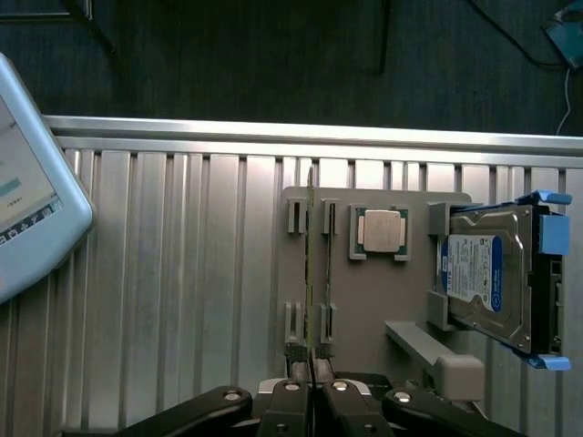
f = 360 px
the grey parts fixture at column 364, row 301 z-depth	0.38 m.
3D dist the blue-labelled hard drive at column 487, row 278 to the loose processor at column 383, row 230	0.11 m.
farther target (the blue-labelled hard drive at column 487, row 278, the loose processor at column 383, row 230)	The loose processor.
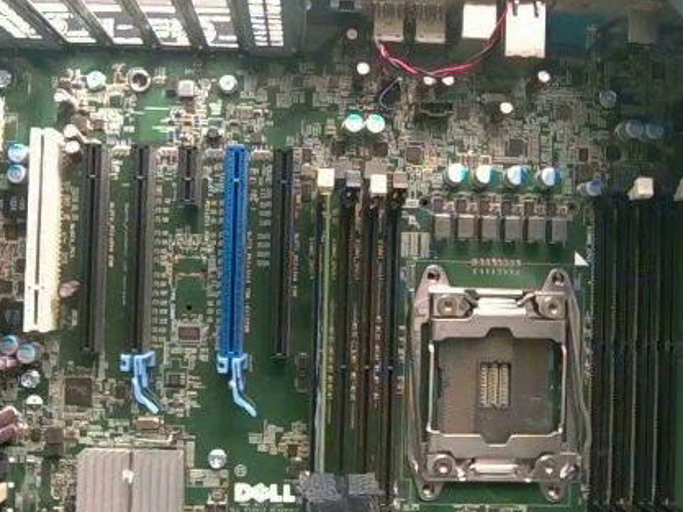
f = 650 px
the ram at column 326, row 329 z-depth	0.28 m.
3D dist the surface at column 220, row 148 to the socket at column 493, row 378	0.16 m.
